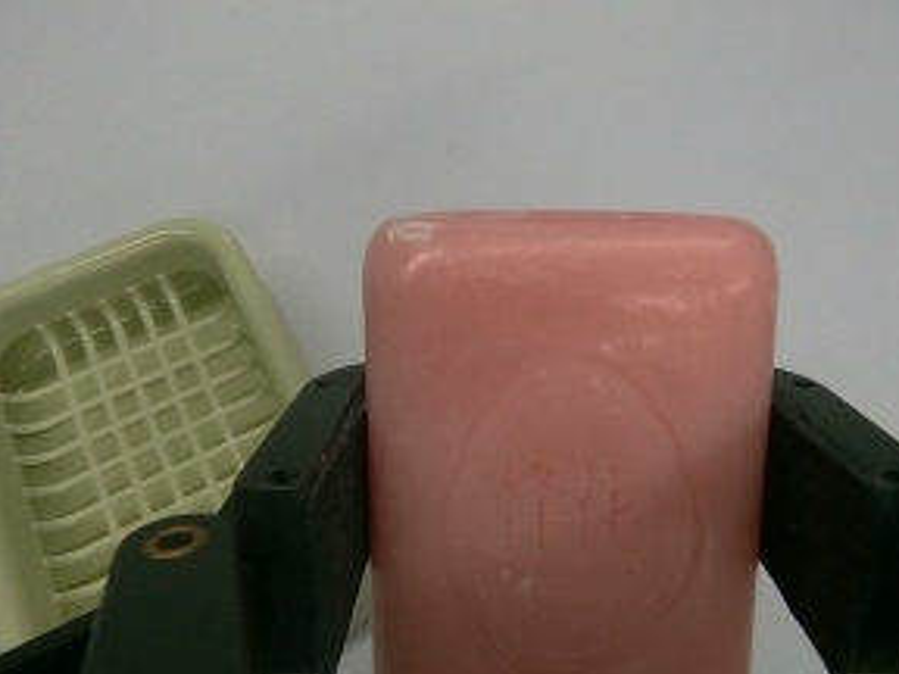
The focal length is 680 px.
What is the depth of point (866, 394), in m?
0.21
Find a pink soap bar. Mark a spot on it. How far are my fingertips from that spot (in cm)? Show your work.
Where the fingertips would meet: at (541, 419), depth: about 11.4 cm
Pink soap bar: at (569, 341), depth: about 7.8 cm
Forward = object depth - fingertip depth = 7.8 - 11.4 = -3.6 cm
Right of the fingertips: about 0.0 cm
Down from the fingertips: about -1.1 cm
Total distance = sqrt(forward^2 + right^2 + down^2) = sqrt((-3.6)^2 + 0.0^2 + (-1.1)^2) = 3.8 cm
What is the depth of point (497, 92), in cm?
25.7
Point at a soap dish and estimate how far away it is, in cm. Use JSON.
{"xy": [117, 369], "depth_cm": 19.2}
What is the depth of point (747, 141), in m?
0.25
